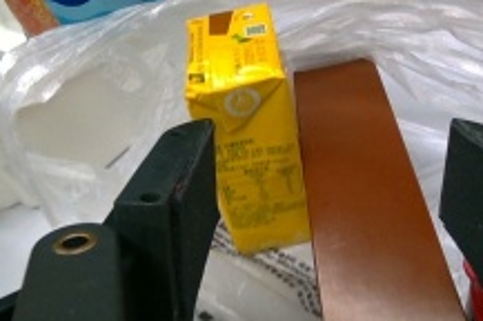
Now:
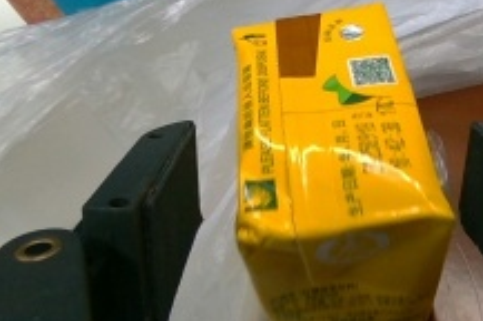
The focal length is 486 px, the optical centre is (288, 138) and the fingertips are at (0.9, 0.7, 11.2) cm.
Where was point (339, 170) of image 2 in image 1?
[234, 65]
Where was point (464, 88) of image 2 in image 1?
[337, 64]
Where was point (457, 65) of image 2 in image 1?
[325, 48]
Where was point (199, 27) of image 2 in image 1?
[168, 28]
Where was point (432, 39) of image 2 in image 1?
[308, 31]
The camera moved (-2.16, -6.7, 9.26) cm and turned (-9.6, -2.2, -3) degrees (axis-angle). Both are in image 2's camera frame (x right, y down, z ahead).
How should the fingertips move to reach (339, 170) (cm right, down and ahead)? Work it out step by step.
In image 1: (234, 65)
Lens distortion: small
Corrected for the turn = (234, 65) rotated by (9.6, 2.2, 3) degrees = (257, -23)
Parallax in y = -23 - 170 = -193 px
Pixels from centre = -23 - 138 = -161 px
Depth = (focal length × move down - pixels from centre × move ahead) / parallax = (486 × (-6.7) - (-161) × 9.26) / (-193) = (-3256.2 - (-1490.86)) / (-193) = -1765.34 / (-193) = 9.1 cm
Right of the camera = (x - centre x) × depth / focal length = (339 - 288) × 9.1 / 486 = 1.0 cm
Down from the camera = (y - centre y) × depth / focal length = (170 - 138) × 9.1 / 486 = 0.6 cm
From the fingertips = (right, down, depth) - fingertips = (1.0, 0.6, 9.1) - (0.9, 0.7, 11.2) = (0.1, -0.1, -2.1) cm
Between the fingers? yes
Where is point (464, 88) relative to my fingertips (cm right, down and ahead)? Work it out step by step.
In image 1: (337, 64)
Lens distortion: small
Corrected for the turn = (337, 64) rotated by (9.6, 2.2, 3) degrees = (365, -20)
Parallax in y = -20 - 88 = -108 px
Pixels from centre = -20 - 138 = -158 px
Depth = (focal length × move down - pixels from centre × move ahead) / parallax = (486 × (-6.7) - (-158) × 9.26) / (-108) = (-3256.2 - (-1463.08)) / (-108) = -1793.12 / (-108) = 16.6 cm
Right of the camera = (x - centre x) × depth / focal length = (464 - 288) × 16.6 / 486 = 6.0 cm
Down from the camera = (y - centre y) × depth / focal length = (88 - 138) × 16.6 / 486 = -1.7 cm
From the fingertips = (right, down, depth) - fingertips = (6.0, -1.7, 16.6) - (0.9, 0.7, 11.2) = (5.1, -2.4, 5.4) cm
Between the fingers? no
